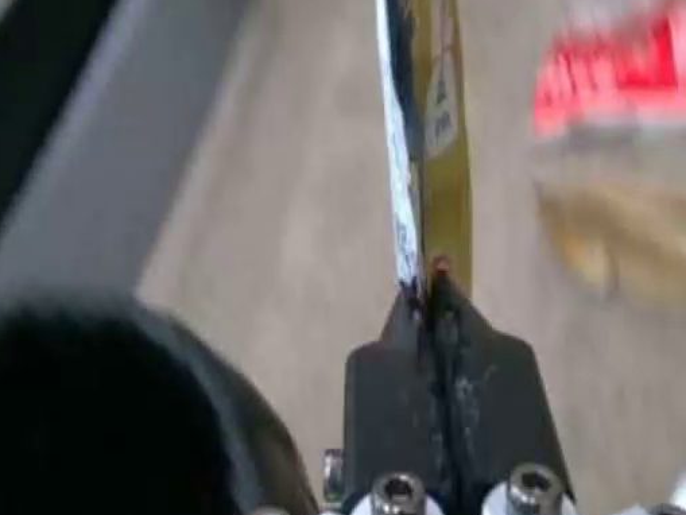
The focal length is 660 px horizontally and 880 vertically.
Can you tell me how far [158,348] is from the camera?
33.8 centimetres

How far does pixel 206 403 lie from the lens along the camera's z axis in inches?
12.45

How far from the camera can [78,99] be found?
1.02 m

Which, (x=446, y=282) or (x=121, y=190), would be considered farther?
(x=121, y=190)

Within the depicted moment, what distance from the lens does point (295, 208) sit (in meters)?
0.89

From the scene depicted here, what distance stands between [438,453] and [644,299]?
0.47m

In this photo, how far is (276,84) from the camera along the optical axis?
1.11 m

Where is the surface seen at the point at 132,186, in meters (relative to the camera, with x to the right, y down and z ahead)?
(-0.327, -0.081, 1.046)

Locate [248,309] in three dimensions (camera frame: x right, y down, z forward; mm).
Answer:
(-120, 51, 845)

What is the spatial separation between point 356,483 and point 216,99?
1.15 metres

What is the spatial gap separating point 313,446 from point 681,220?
37.3 cm

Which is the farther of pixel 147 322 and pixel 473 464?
pixel 147 322

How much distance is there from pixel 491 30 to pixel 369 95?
7.12 inches

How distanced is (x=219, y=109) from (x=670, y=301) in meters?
0.87

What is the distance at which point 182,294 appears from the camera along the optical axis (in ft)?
3.17

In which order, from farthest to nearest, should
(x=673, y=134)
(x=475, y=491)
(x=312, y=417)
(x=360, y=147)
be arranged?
(x=360, y=147) → (x=312, y=417) → (x=673, y=134) → (x=475, y=491)

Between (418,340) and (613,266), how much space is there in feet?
1.45

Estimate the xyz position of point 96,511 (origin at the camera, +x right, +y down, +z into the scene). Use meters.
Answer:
(-0.157, 0.122, 0.415)

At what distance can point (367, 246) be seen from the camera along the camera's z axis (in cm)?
76.2

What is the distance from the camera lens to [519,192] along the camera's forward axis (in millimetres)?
660

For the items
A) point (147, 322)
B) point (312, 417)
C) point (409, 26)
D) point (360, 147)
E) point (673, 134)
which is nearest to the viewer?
point (409, 26)

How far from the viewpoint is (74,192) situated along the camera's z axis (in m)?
0.98

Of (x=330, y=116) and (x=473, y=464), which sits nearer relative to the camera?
(x=473, y=464)
